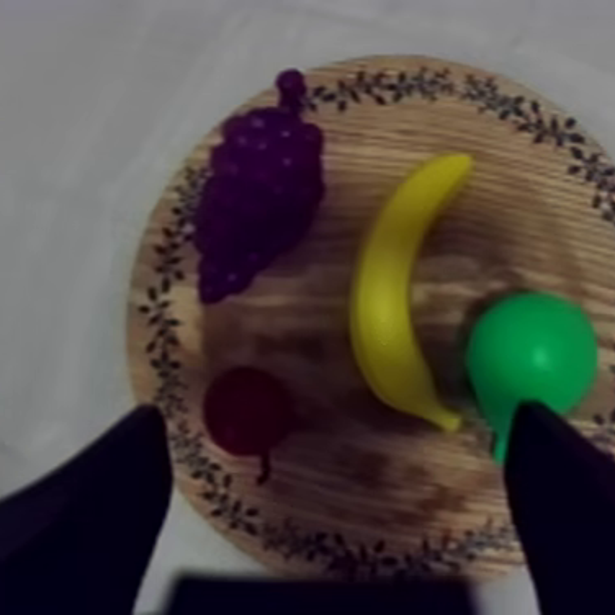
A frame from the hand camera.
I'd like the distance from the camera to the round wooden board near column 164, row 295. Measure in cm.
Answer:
35.7 centimeters.
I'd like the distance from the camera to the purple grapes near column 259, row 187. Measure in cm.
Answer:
31.0 centimeters.
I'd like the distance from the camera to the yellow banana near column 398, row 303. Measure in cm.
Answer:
32.0 centimeters.
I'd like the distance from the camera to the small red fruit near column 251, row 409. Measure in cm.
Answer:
31.8 centimeters.
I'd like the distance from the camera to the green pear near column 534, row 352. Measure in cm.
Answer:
28.8 centimeters.
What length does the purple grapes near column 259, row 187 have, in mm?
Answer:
124 millimeters.
